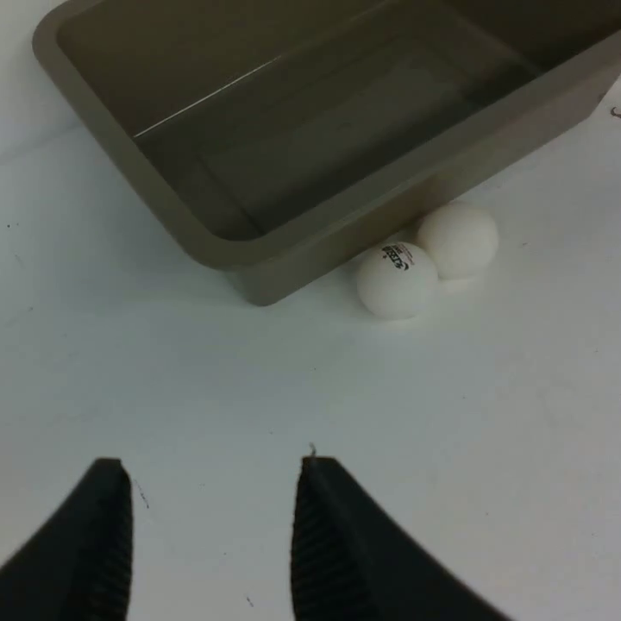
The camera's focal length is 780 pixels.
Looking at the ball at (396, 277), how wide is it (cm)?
3.9 cm

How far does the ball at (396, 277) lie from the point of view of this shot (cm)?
38.4 cm

